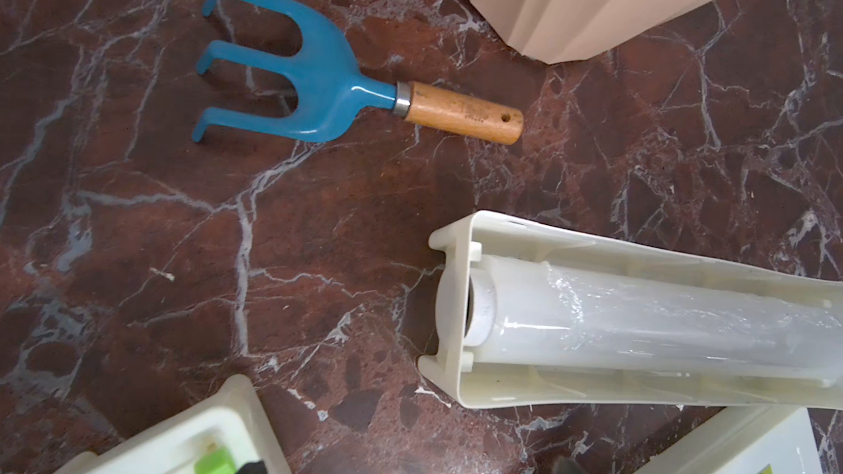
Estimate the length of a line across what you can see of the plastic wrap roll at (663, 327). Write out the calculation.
True span ≈ 5.1 cm
Opposite edges: (660, 371), (668, 283)
Span in pixels = √((668 − 660)² + (371 − 283)²) = 88 px
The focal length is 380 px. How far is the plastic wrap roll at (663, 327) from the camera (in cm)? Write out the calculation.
Distance = focal length × true span ÷ span in pixels = 380 × 5.1 ÷ 88 = 22.0 cm
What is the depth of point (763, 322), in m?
0.250
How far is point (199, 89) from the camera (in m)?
0.210
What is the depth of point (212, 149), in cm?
21.1
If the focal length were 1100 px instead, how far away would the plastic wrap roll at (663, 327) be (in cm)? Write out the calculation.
Distance = focal length × true span ÷ span in pixels = 1100 × 5.1 ÷ 88 = 63.8 cm
